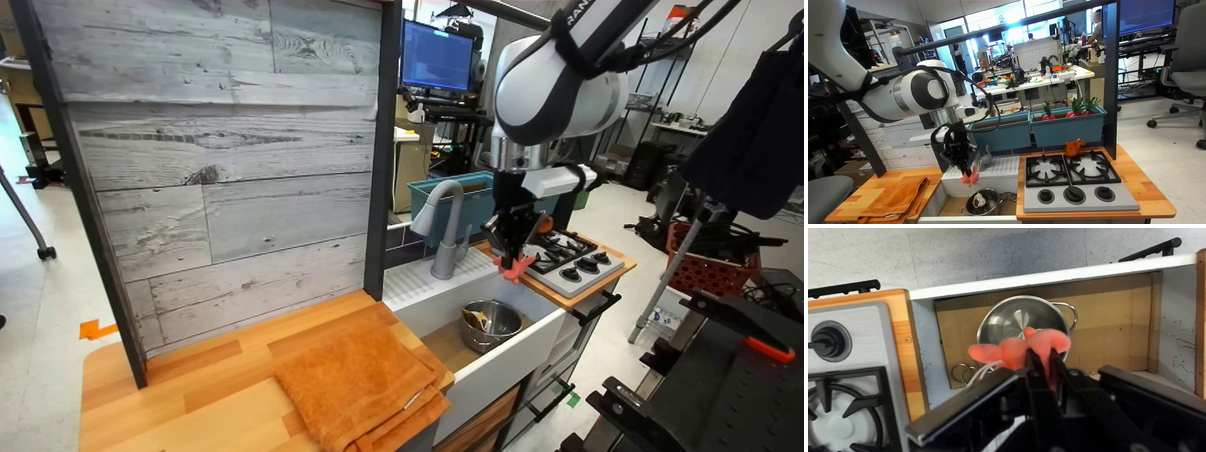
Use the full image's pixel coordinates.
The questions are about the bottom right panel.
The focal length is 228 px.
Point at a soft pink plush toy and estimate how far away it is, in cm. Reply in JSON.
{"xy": [1013, 353], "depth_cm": 17.3}
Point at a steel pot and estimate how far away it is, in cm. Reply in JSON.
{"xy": [1007, 318], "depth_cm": 30.9}
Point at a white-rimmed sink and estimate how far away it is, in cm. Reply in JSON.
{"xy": [1025, 282], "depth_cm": 25.7}
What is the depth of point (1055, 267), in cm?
79.8
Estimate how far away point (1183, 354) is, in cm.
28.0
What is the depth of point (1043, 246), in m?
0.79
